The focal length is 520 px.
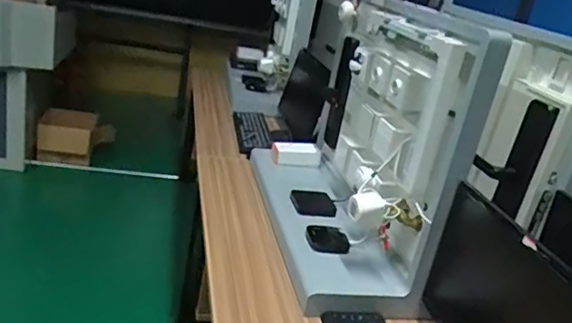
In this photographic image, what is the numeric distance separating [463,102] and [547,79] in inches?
16.88

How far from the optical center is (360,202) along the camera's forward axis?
4.081 feet

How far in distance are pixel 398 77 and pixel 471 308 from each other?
0.567 meters

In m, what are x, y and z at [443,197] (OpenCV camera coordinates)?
(0.346, 0.078, 1.168)

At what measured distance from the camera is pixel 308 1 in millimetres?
2547

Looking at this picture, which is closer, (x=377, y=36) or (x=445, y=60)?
(x=445, y=60)

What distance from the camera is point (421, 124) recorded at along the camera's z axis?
1.225 meters

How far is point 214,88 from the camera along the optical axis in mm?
2921

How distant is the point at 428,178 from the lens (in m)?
1.207

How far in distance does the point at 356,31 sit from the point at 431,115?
2.334 feet

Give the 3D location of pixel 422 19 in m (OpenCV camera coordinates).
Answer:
(0.357, -0.371, 1.381)

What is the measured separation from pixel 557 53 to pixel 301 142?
871 millimetres

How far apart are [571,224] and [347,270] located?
507 millimetres

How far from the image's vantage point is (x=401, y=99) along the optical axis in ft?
4.264

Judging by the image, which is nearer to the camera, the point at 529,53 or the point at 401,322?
the point at 401,322

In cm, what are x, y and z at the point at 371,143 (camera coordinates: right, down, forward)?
(23.1, -4.8, 143.6)

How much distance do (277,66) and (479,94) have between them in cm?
184.7

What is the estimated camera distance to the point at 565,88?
1301 millimetres

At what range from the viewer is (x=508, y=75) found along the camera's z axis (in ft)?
4.807

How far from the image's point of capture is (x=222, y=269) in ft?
4.639

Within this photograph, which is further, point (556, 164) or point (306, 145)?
point (306, 145)

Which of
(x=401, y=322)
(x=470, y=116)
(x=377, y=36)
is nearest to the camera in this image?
(x=470, y=116)

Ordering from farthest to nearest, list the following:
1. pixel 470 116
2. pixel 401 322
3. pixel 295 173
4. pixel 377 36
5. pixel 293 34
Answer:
pixel 293 34
pixel 295 173
pixel 377 36
pixel 401 322
pixel 470 116
